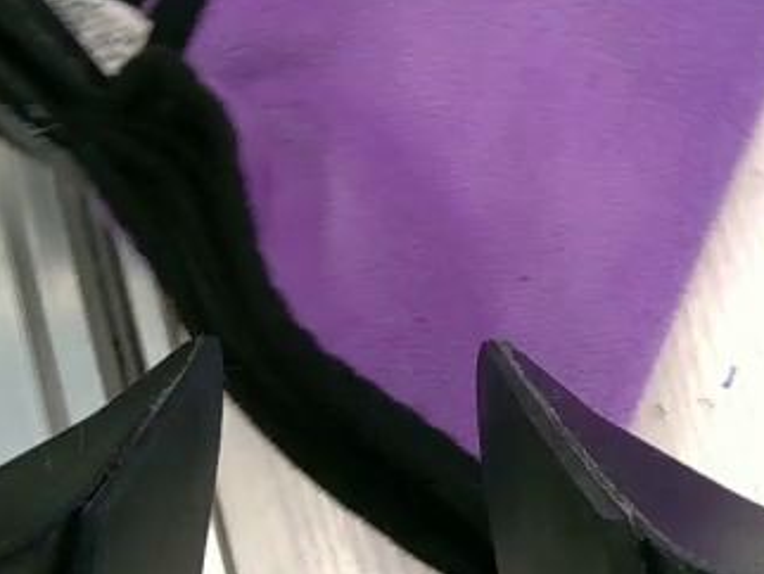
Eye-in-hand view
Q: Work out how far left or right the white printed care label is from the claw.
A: Left: 5.2 centimeters
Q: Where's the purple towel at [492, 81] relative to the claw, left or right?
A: Right
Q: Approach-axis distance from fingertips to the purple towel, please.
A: 8.5 centimeters
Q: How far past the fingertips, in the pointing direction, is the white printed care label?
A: 8.4 centimeters
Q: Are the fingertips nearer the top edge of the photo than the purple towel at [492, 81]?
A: No
